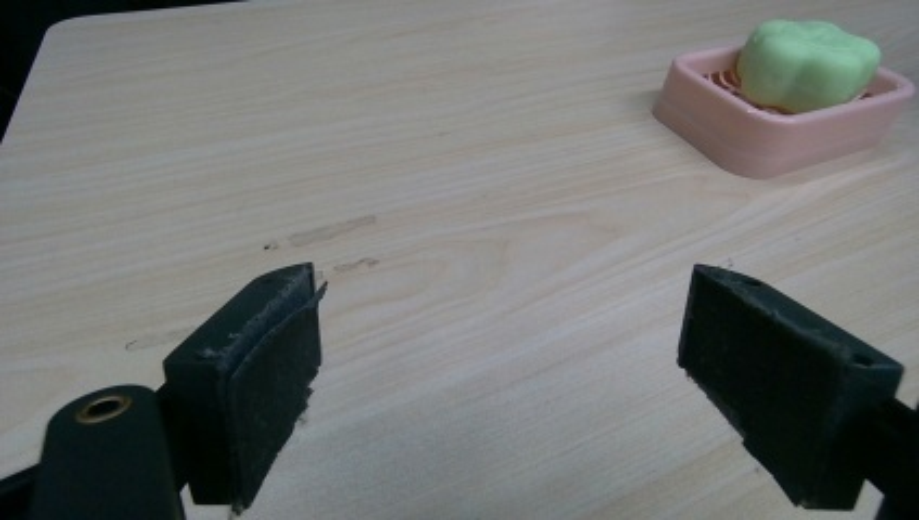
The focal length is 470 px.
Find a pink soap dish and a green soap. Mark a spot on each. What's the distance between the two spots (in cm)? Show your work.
Pink soap dish: pixel (757, 141), depth ≈ 24.2 cm
Green soap: pixel (805, 61), depth ≈ 24.9 cm
Offset in the image plane ≈ 5.4 cm
Depth offset = 24.9 − 24.2 = 0.7 cm
Distance = √(offset in the image plane² + depth offset²) = √(5.4² + 0.7²) = 5.4 cm
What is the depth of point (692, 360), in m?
0.093
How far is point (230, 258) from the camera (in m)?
0.203
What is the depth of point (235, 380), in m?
0.064
